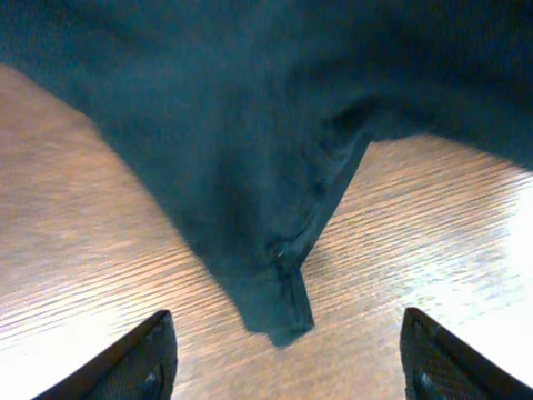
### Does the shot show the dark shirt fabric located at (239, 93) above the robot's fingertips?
yes

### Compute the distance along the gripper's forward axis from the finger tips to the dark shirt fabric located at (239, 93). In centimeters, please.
6.8 cm

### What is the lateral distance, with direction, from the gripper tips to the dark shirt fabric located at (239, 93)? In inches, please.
left by 0.7 in

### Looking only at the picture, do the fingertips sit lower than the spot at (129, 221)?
yes

